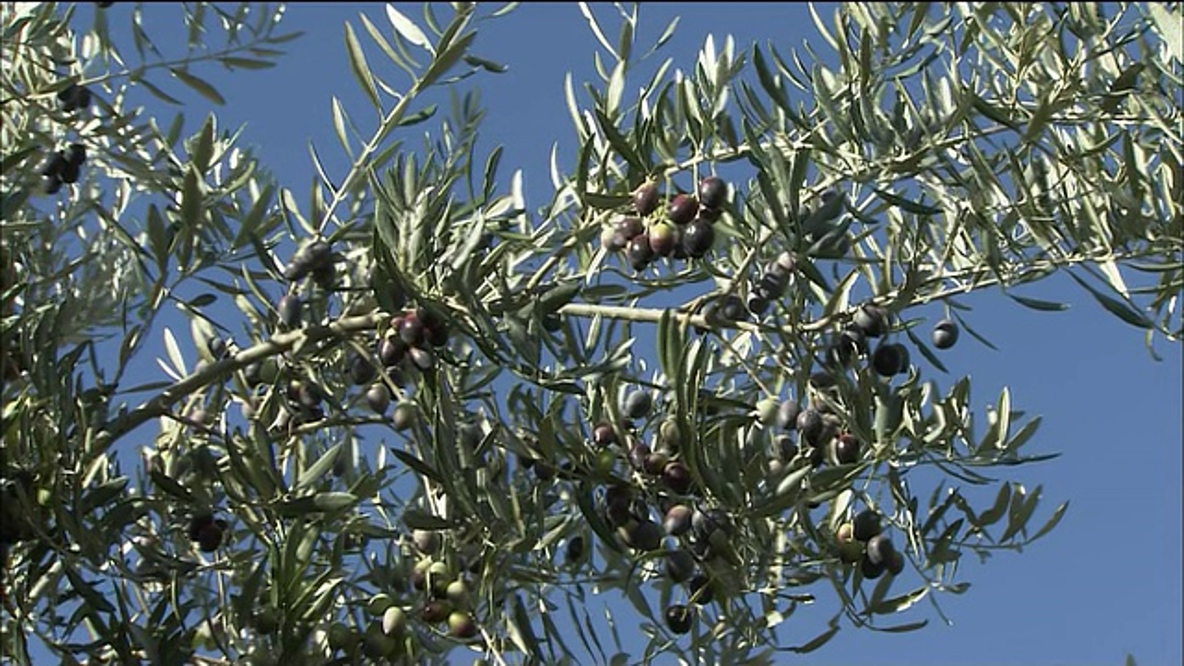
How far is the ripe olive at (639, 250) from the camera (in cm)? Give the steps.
Edges: (640, 234), (639, 271)
Real span ≈ 5.2 cm
Apparent span = sqrt((640 - 639)^2 + (271 - 234)^2) = 37 px
Focal length ≈ 1810 px
Depth = focal length * real span / apparent span = 1810 * 5.2 / 37 = 254.4 cm
